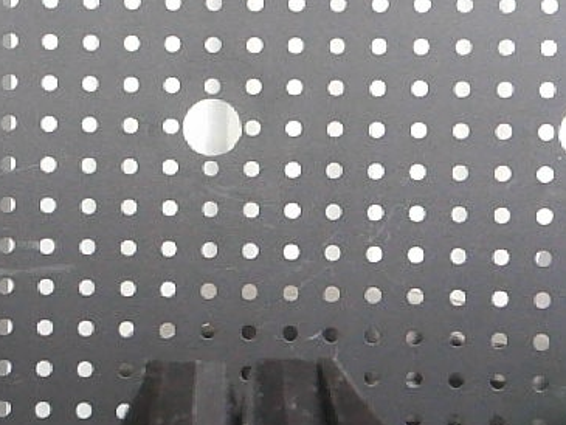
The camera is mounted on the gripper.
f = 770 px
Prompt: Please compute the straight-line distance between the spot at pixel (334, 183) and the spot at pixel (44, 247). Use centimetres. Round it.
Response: roughly 11 centimeters

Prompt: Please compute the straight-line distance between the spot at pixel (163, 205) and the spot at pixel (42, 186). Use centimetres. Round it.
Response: roughly 5 centimeters

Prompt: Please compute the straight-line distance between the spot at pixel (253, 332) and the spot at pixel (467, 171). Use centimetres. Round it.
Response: roughly 10 centimeters

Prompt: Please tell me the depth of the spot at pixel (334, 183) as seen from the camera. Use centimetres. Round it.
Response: roughly 30 centimeters

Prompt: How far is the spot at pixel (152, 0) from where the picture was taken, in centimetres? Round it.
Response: roughly 29 centimeters

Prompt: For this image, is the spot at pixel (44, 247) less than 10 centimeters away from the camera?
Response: no

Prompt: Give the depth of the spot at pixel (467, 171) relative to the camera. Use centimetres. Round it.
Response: roughly 30 centimeters

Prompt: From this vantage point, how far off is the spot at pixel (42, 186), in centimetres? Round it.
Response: roughly 29 centimeters

